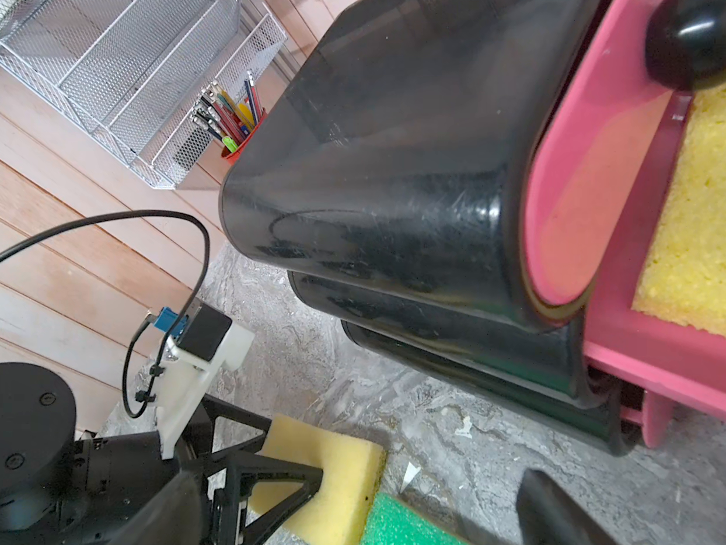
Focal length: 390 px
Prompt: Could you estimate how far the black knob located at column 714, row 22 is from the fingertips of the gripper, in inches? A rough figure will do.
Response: 6

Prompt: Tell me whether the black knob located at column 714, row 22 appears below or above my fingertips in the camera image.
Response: above

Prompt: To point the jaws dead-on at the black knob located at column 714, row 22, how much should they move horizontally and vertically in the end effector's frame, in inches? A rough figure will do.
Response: 4 to the right; 4 up

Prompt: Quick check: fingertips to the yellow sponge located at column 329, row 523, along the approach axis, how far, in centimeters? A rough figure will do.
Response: 10

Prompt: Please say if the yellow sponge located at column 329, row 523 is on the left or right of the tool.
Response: left

